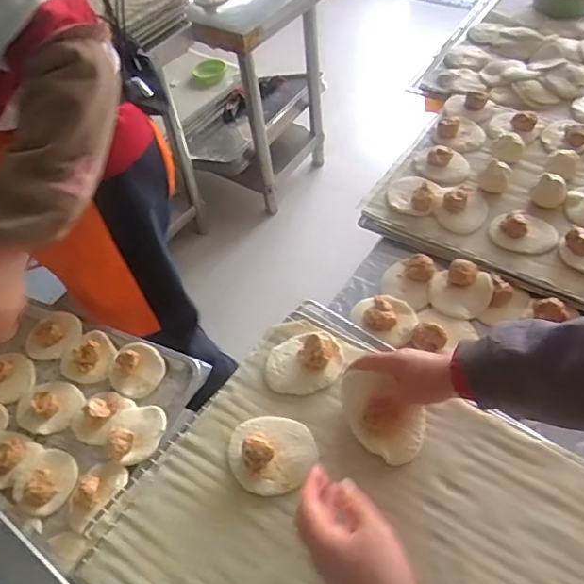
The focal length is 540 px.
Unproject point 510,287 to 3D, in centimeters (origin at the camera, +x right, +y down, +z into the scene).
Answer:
(32.1, -0.8, 78.2)

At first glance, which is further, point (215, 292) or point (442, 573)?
point (215, 292)

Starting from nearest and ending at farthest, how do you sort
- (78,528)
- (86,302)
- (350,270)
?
(78,528) < (86,302) < (350,270)

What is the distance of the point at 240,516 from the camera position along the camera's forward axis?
60.7cm

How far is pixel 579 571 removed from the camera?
1.781ft

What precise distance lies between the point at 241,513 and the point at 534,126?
32.28 inches

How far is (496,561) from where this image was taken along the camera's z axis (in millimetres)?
554

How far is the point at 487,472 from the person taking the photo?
2.002 ft

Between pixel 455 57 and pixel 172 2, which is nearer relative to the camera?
pixel 455 57

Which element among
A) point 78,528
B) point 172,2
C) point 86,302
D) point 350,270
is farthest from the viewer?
point 350,270

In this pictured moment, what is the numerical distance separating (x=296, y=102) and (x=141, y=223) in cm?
122.3

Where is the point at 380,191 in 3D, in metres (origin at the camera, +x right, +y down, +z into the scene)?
(0.153, -0.173, 0.919)

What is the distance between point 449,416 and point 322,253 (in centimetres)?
145.7

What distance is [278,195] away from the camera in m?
2.031

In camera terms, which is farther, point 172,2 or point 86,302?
point 172,2

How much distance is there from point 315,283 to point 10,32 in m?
1.546

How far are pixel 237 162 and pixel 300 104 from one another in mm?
360

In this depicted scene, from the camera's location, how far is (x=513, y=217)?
81.8 cm

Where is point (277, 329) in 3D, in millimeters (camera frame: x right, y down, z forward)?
(-19, 51, 756)

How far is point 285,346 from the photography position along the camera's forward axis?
28.77 inches

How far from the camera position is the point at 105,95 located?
0.619m

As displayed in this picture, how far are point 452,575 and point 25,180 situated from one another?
0.604 meters

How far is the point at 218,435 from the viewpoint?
25.97 inches
